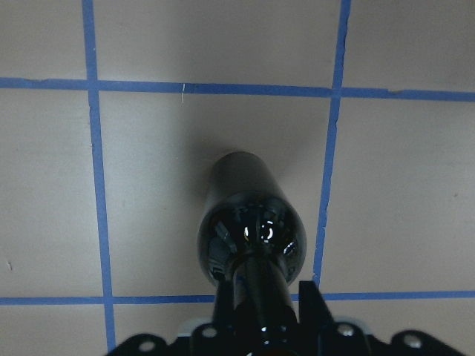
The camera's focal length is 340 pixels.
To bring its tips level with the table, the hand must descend 0.215 m.
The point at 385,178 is 0.000 m above the table.
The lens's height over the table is 0.353 m.
